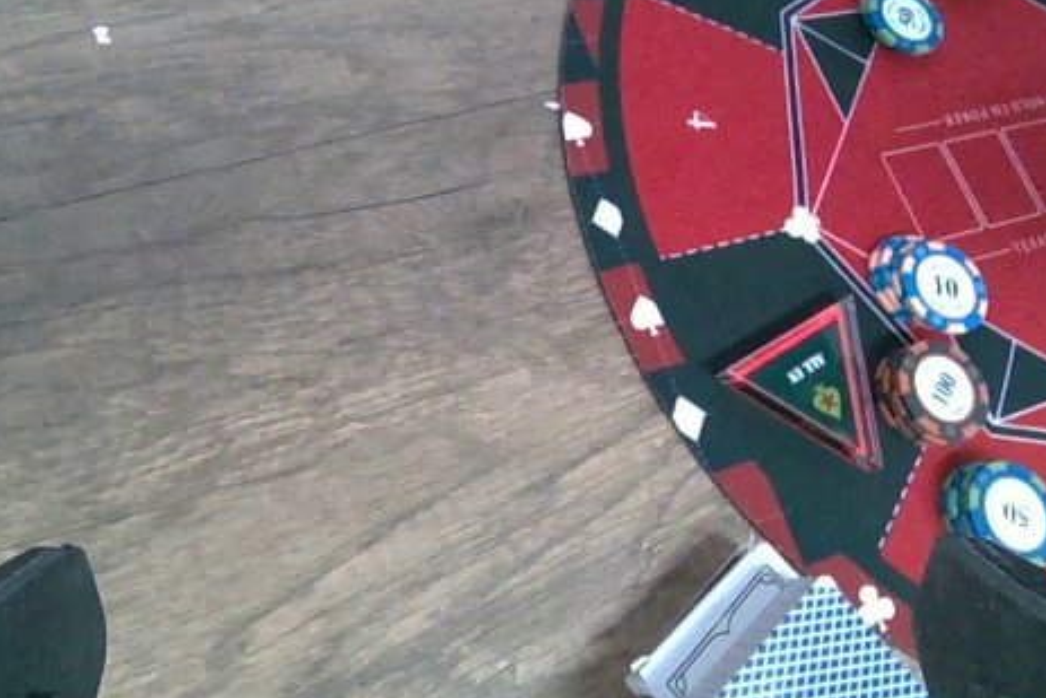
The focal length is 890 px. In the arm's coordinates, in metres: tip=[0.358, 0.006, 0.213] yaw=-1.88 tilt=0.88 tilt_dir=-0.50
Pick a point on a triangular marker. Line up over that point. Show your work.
Triangular marker: pixel (807, 373)
Spot straight below the gripper: (366, 647)
Gap right in the image ~ 0.164 m
Gap up in the image ~ 0.098 m
Image right, in the arm's axes = (cos(yaw), sin(yaw)) = (cos(-1.88), sin(-1.88)) = (-0.304, -0.953)
Image up, in the arm's axes = (-sin(yaw), cos(yaw)) = (0.953, -0.304)
Move = gap right * image right + gap up * image up = 0.164 * (-0.304, -0.953) + 0.098 * (0.953, -0.304) = (0.044, -0.186) m
Target = tip + move = (0.358, 0.006) + (0.044, -0.186) = (0.402, -0.180) m
Length of the move = sqrt(0.044**2 + (-0.186)**2) = 0.191 m
Already lined up (within 0.02 m)? 0.191 >= 0.02, so no
